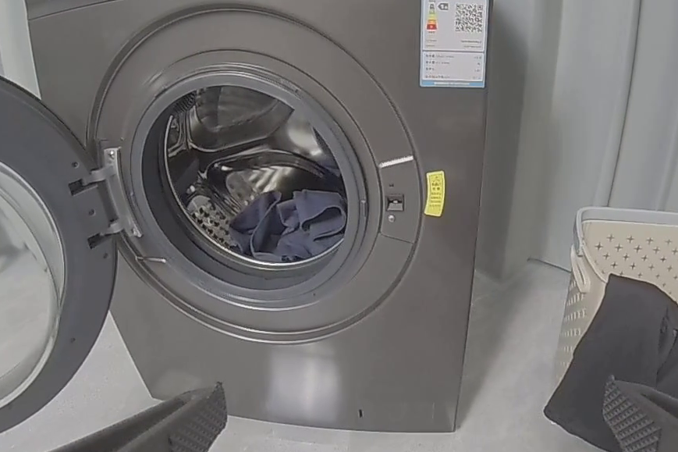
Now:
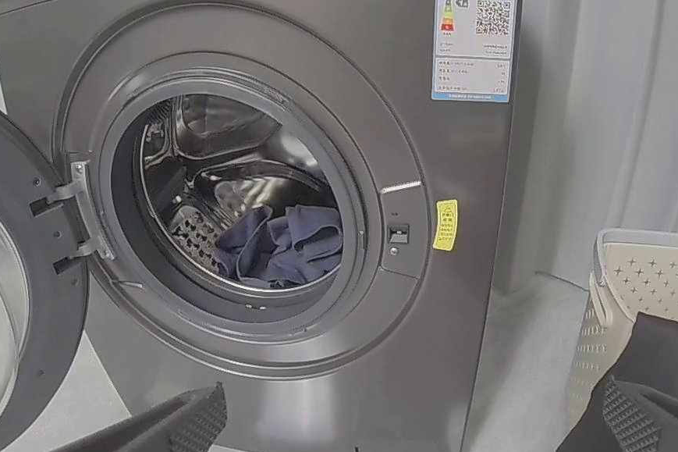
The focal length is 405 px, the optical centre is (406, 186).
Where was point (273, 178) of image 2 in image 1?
[280, 167]
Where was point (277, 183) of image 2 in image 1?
[284, 172]
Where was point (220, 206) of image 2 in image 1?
[230, 195]
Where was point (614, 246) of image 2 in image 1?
[593, 223]
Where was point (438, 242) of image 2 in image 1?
[429, 209]
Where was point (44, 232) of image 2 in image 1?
[80, 210]
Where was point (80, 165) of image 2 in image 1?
[112, 151]
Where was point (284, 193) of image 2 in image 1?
[290, 181]
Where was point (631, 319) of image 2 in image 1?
[604, 281]
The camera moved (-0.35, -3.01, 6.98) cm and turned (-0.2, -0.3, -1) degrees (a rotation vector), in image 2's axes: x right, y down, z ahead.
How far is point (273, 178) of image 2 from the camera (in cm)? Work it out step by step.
Same point in image 1: (280, 167)
Lens distortion: small
With the camera's turn undone = (280, 167) rotated by (0.2, 0.3, 1) degrees = (283, 163)
Parallax in y = 163 - 178 = -15 px
Pixels from centre = 163 - 186 = -23 px
Depth = (focal length · move down - pixels from centre · move ahead) / parallax = (405 · (-3.01) - (-23) · 6.98) / (-15) = (-1219.05 - (-160.54)) / (-15) = -1058.51 / (-15) = 70.6 cm
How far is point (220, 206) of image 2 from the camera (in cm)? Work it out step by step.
Same point in image 1: (230, 195)
Lens distortion: too large to triangulate
Estimated depth ≈ 75.1 cm
